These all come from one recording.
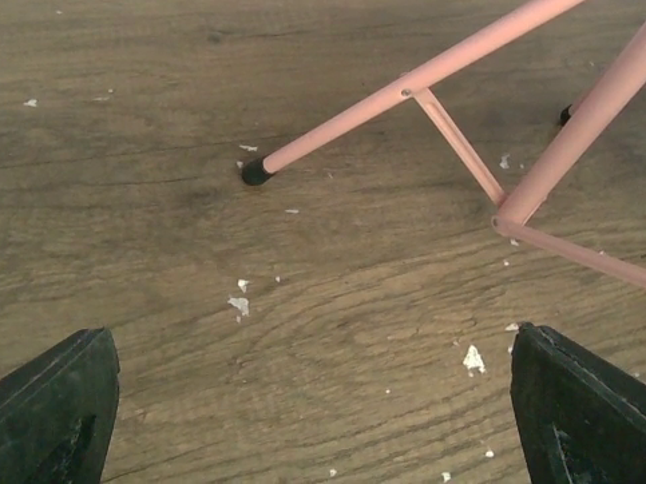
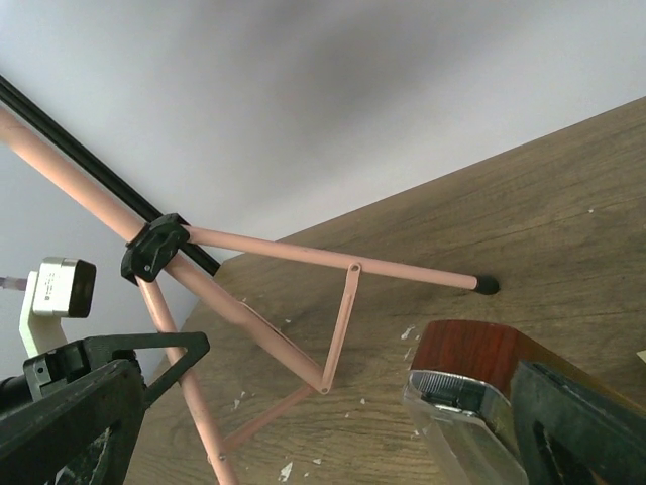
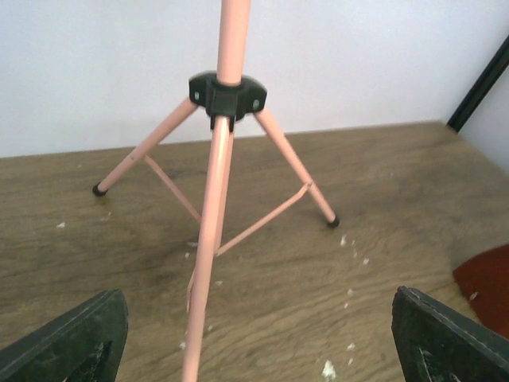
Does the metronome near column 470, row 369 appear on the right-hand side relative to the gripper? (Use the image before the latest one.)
yes

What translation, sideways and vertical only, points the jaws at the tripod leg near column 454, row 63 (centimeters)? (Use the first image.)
7.9 cm to the right, 0.2 cm up

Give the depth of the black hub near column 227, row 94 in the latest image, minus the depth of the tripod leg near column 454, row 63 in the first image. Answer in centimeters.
-6.3 cm

